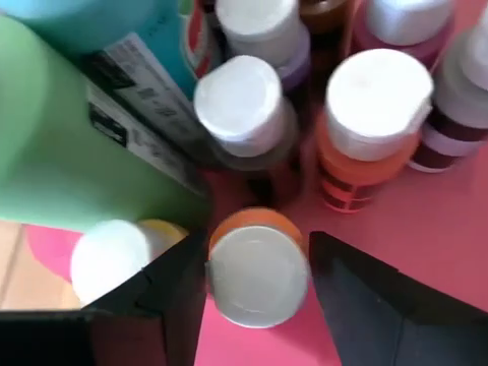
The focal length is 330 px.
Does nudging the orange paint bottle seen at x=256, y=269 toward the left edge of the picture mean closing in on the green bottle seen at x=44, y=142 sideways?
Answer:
yes
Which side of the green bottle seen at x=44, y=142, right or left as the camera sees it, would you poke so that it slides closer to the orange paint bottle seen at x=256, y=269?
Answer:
left
